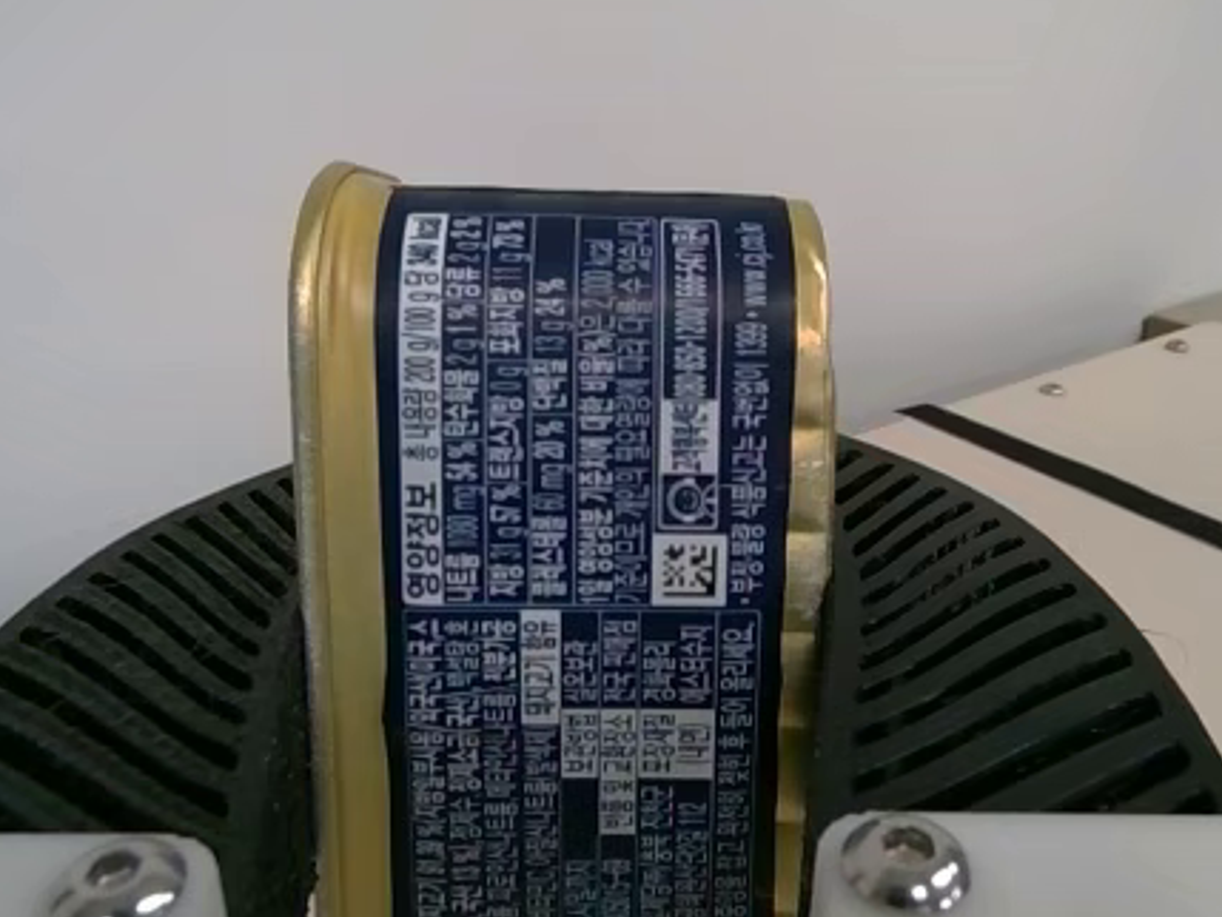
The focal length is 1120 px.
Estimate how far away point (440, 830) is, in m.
0.101
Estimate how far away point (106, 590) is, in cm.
9.9
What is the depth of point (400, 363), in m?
0.095
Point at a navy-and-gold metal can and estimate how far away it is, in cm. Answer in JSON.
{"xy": [568, 411], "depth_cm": 9.6}
